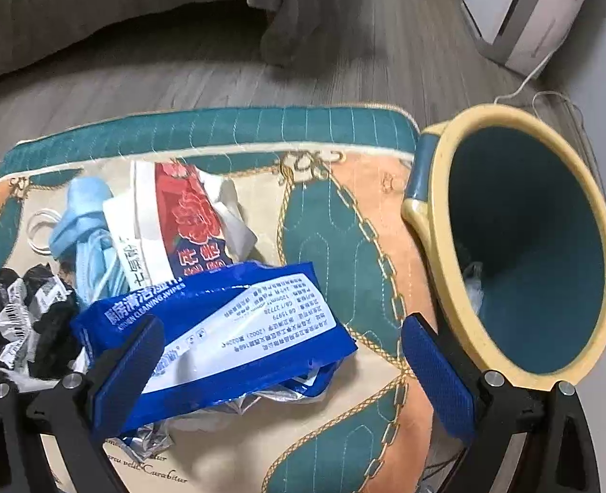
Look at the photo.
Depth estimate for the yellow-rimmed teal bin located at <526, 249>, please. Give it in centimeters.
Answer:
31.7 cm
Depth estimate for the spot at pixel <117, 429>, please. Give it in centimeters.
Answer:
6.0 cm
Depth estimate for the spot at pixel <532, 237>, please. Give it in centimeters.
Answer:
30.4 cm
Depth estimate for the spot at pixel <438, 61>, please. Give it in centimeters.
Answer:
59.5 cm
